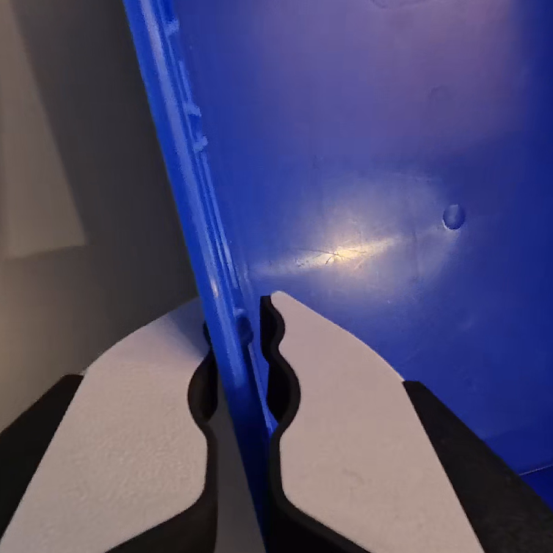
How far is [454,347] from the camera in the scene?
216 mm

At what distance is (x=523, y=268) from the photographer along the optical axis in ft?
0.71

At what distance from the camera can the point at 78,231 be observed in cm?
18.1

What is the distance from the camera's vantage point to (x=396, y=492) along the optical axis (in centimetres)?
7.1

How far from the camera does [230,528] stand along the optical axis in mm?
211

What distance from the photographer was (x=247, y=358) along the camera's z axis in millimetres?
113

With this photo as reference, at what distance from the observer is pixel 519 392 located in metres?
0.23

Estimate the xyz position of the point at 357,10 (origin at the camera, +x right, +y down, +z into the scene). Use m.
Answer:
(0.028, -0.092, 0.189)

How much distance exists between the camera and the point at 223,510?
0.21 m

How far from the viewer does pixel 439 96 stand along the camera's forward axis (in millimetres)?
199
